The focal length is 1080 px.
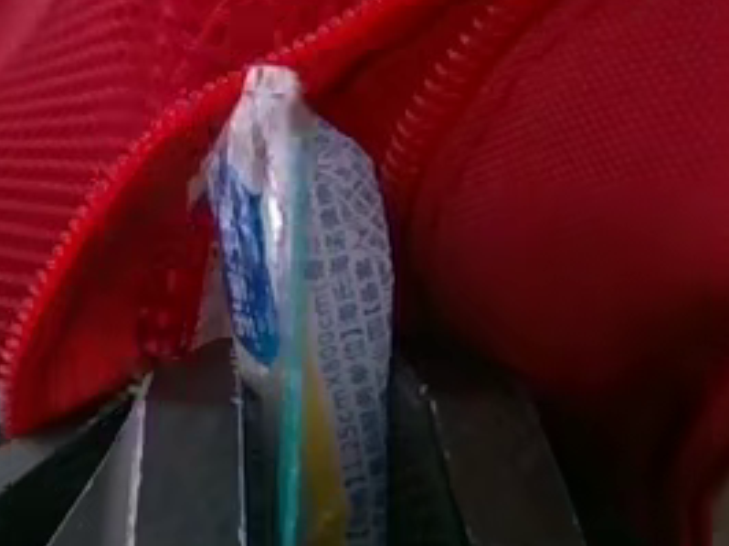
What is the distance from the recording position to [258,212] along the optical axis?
0.249 ft

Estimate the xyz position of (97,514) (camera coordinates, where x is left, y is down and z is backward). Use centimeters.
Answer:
(1.7, 1.5, -6.6)

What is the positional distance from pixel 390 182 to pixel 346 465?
0.073ft

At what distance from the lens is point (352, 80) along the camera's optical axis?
8.4 cm

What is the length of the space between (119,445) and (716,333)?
4.5cm

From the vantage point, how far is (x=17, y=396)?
0.096m

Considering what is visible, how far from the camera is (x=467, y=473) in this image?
0.069m

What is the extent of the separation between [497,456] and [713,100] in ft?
0.100

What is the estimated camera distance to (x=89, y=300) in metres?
0.095

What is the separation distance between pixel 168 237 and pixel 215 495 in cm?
3.3

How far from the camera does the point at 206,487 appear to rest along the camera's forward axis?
6.6cm

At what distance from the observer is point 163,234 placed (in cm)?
9.2

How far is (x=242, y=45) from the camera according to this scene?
0.107 m

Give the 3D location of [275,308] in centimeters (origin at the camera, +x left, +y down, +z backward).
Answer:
(0.6, 0.2, -7.4)

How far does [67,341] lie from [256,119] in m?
0.032

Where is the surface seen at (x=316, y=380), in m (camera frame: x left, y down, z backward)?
(0.003, 0.007, -0.074)

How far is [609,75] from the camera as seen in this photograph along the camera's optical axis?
0.272 feet
